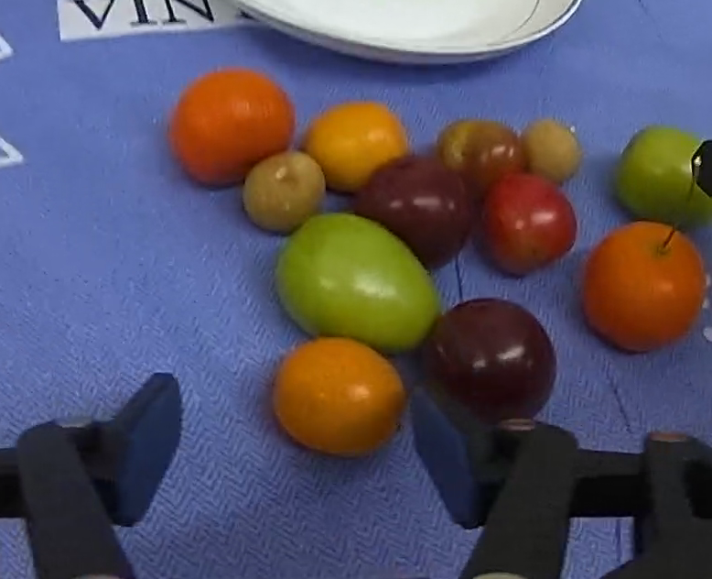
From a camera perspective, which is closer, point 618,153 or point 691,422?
point 691,422

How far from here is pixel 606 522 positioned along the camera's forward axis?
6.94 inches

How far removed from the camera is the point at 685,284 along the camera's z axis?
18.9 centimetres

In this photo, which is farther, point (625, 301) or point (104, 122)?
point (104, 122)

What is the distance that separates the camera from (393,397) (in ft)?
0.561

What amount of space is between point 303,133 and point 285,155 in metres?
0.033

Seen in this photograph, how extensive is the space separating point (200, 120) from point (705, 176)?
162 mm

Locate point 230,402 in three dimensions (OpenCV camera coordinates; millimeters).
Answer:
(-33, 31, 179)

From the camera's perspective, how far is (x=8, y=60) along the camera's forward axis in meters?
0.232

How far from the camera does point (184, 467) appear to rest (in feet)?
0.548

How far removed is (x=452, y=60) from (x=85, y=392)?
0.581 feet

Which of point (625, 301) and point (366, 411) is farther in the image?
point (625, 301)

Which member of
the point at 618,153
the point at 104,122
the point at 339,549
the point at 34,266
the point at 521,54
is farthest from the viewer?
the point at 521,54

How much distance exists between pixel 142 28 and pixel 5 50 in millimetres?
58

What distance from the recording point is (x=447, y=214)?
7.88 inches

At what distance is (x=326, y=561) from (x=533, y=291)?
10.7 centimetres

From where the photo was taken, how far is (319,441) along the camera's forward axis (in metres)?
0.167

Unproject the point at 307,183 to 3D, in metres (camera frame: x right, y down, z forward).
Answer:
(-0.014, -0.032, 0.205)

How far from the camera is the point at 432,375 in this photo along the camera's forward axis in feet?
0.570

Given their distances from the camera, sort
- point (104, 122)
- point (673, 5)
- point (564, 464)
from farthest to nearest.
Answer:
point (673, 5), point (104, 122), point (564, 464)

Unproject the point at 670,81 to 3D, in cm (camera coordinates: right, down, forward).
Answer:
(15.6, -9.7, 29.7)

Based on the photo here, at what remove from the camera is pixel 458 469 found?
0.344 feet

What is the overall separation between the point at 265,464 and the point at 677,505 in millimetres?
116
